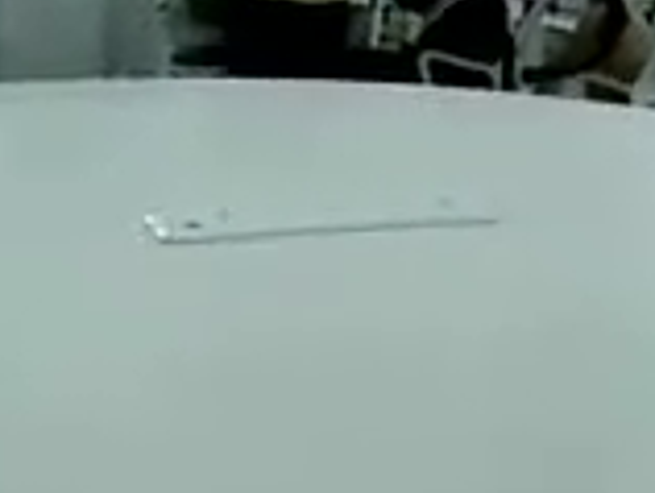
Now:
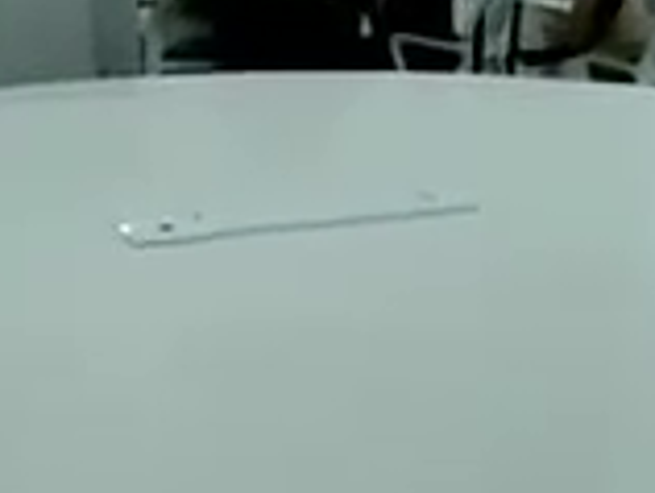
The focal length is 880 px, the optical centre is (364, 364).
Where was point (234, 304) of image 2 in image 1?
[262, 303]
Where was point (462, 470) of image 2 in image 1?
[492, 471]
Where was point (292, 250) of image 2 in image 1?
[317, 253]
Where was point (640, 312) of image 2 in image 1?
out of view
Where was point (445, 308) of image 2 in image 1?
[469, 316]
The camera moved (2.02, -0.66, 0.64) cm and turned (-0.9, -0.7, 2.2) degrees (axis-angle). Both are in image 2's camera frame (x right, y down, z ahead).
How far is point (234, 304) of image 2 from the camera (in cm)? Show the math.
Match in image 1: (262, 303)
Lens distortion: small
Corrected for the turn = (262, 303) rotated by (0.9, 0.7, -2.2) degrees = (270, 293)
Shift in x = 270 − 234 = 36 px
Pixels from centre = 270 − 364 = -94 px
Depth = (focal length × move right − pixels from centre × move ahead) / shift = (880 × 2.02 − (-94) × 0.64) / 36 = (1777.6 − (-60.16)) / 36 = 1837.76 / 36 = 51.0 cm
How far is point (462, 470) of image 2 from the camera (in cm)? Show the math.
Match in image 1: (492, 471)
Lens distortion: small
Corrected for the turn = (492, 471) rotated by (0.9, 0.7, -2.2) degrees = (507, 452)
Shift in x = 507 − 462 = 45 px
Pixels from centre = 507 − 364 = 143 px
Depth = (focal length × move right − pixels from centre × move ahead) / shift = (880 × 2.02 − 143 × 0.64) / 45 = (1777.6 − 91.52) / 45 = 1686.08 / 45 = 37.5 cm
